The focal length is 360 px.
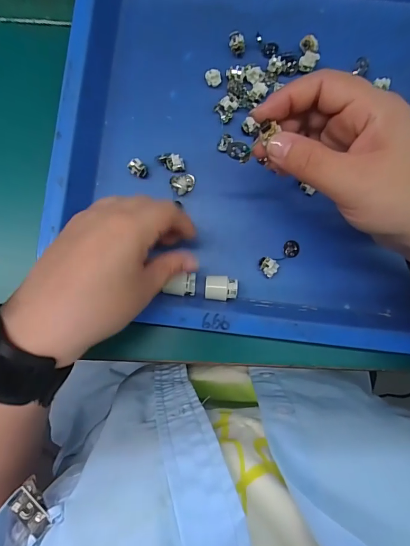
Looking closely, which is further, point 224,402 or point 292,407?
point 224,402

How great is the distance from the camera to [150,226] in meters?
0.228

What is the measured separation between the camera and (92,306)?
20.5 centimetres

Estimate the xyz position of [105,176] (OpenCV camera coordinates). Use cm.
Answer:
(-8.9, -8.6, 32.6)

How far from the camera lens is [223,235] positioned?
0.325 metres

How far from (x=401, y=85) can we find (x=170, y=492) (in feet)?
1.263

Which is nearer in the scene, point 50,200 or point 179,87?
point 50,200

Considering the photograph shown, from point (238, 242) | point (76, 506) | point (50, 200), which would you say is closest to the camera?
point (76, 506)

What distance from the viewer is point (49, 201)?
28.7 cm

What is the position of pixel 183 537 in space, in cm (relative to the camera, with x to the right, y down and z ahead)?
(-0.9, 11.4, 15.7)

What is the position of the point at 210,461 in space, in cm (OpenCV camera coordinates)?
(0.3, 9.5, 18.3)

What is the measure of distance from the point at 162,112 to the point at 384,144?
0.698 ft

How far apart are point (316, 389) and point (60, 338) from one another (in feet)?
0.613

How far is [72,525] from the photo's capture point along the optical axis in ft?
0.561

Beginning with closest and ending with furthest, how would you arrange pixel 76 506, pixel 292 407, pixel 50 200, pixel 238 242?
pixel 76 506 < pixel 292 407 < pixel 50 200 < pixel 238 242

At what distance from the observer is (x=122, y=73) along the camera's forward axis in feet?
1.101

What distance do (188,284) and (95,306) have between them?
10.8 centimetres

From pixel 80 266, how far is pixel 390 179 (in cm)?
17.2

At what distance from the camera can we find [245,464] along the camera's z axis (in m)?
0.185

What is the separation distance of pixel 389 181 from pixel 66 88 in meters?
0.256

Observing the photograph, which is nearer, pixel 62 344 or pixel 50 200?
pixel 62 344

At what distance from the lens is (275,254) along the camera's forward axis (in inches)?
12.56

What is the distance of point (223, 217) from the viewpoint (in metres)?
0.325
